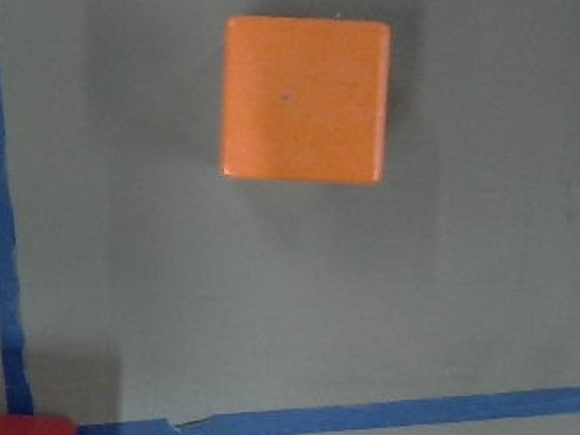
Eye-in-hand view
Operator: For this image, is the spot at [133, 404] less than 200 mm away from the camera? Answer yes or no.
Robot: No.
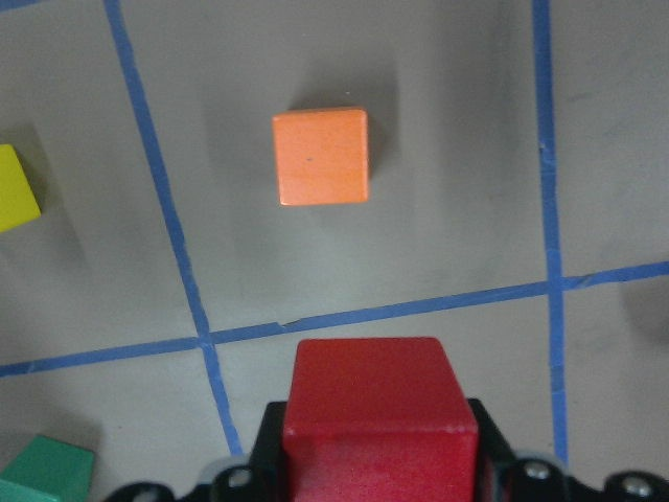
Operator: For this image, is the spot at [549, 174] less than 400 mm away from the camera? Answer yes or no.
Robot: Yes.
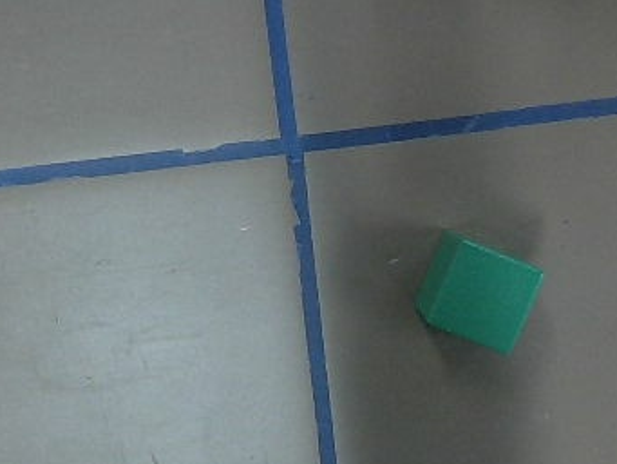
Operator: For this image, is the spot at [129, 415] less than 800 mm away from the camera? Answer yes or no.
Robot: Yes.
